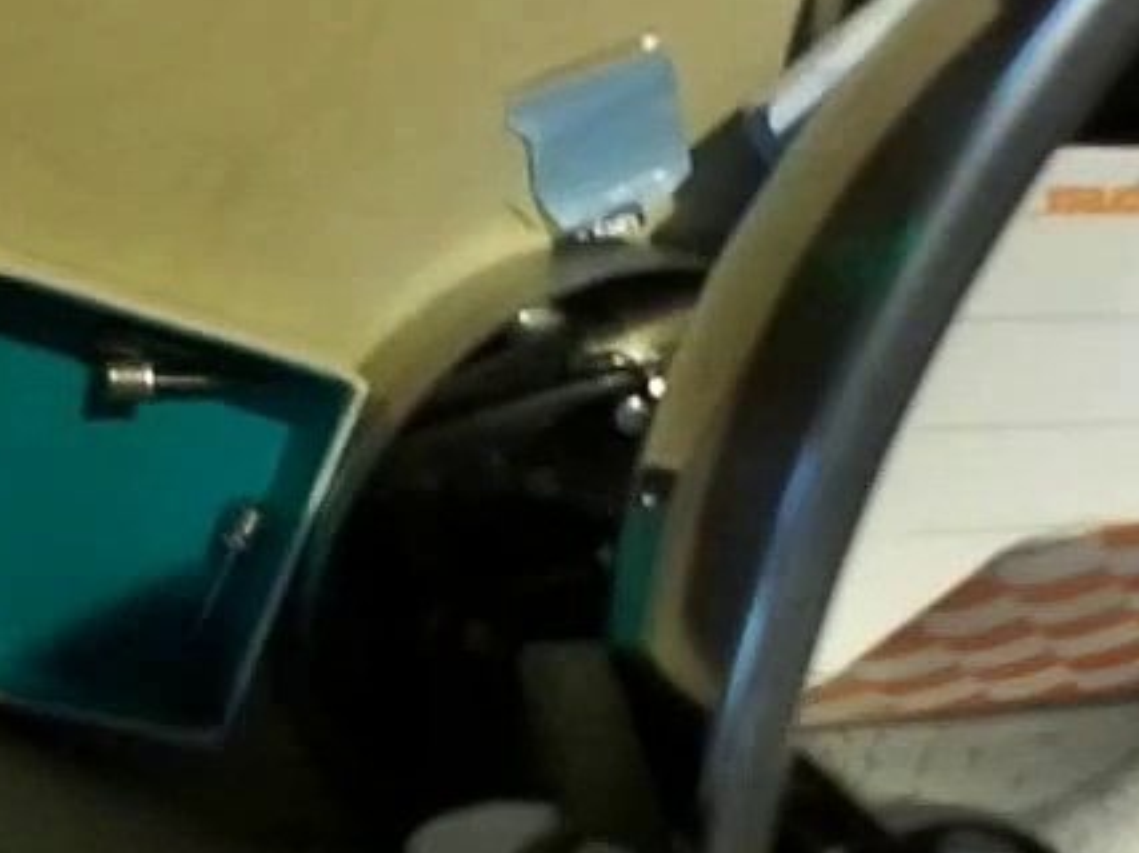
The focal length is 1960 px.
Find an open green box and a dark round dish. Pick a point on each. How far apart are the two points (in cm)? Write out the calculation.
Open green box: pixel (92, 513), depth: about 33.7 cm
Dark round dish: pixel (478, 526), depth: about 35.0 cm
Difference across the image: about 6.8 cm
Depth difference = 35.0 - 33.7 = 1.3 cm
Total distance = sqrt(difference across the image^2 + depth difference^2) = sqrt(6.8^2 + 1.3^2) = 6.9 cm
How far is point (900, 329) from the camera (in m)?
0.130
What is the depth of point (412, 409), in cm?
33.7
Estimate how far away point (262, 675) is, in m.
0.363
